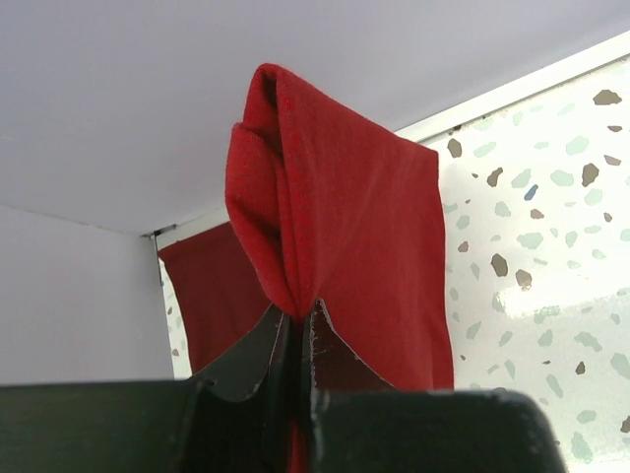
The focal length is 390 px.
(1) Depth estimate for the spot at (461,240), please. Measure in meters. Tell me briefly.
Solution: Estimated at 0.36 metres.
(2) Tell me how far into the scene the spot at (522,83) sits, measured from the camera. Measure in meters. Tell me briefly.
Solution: Its depth is about 0.36 metres.
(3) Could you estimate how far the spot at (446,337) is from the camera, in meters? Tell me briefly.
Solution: About 0.34 metres.
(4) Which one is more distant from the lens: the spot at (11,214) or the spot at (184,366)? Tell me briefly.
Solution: The spot at (184,366) is further away.
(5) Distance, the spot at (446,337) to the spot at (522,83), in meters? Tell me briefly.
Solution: They're about 0.25 metres apart.
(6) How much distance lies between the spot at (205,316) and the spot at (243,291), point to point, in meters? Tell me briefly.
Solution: Estimated: 0.06 metres.
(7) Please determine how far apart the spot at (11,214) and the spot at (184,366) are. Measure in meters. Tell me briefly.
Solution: It's about 0.24 metres.
